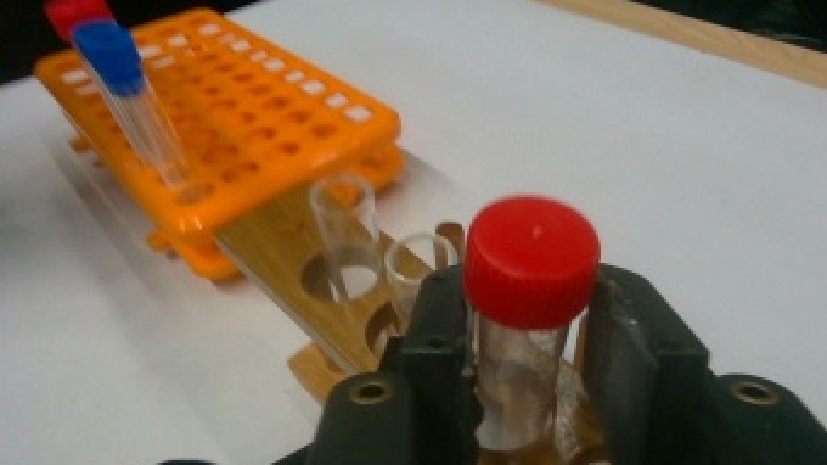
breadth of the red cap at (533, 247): 1.7cm
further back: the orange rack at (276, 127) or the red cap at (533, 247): the orange rack
